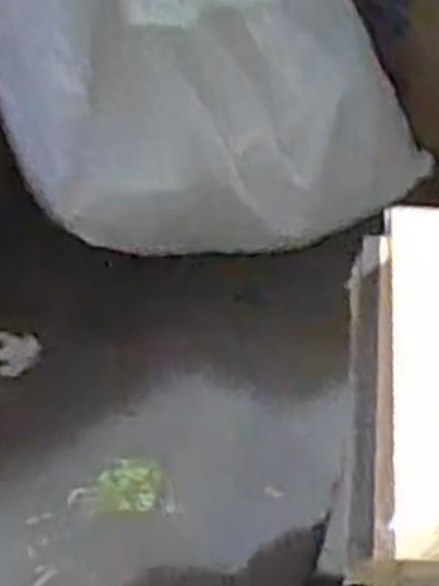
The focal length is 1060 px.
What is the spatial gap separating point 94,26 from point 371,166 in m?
0.32

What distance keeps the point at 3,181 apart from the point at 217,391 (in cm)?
22.7

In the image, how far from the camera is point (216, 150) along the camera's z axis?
688mm

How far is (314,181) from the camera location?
2.497 ft

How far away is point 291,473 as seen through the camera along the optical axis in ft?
2.59

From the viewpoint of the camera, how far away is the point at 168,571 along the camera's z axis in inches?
29.76

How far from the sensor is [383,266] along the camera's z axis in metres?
0.56

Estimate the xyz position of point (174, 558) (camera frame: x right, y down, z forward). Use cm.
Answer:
(-3.1, 18.8, 76.3)

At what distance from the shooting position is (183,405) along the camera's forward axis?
83.1 cm

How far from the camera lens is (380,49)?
30.98 inches

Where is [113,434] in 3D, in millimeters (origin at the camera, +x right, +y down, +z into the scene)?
(-79, 107, 821)

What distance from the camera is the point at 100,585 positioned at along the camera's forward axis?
29.84 inches

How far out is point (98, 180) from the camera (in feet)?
2.31

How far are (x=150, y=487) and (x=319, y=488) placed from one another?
0.12 meters

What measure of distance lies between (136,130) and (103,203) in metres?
0.09

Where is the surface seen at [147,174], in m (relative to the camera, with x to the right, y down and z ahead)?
(-0.047, -0.078, 0.702)
